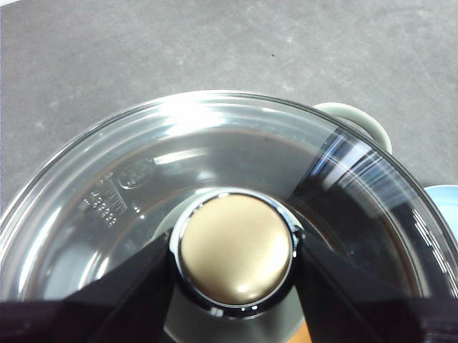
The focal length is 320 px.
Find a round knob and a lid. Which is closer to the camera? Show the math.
Round knob: pixel (236, 249), depth ≈ 10.6 cm
Lid: pixel (97, 203), depth ≈ 17.3 cm
Comparison: 10.6 < 17.3
Closer: round knob
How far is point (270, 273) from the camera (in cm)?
10.3
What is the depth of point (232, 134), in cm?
18.5
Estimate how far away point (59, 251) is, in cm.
16.4
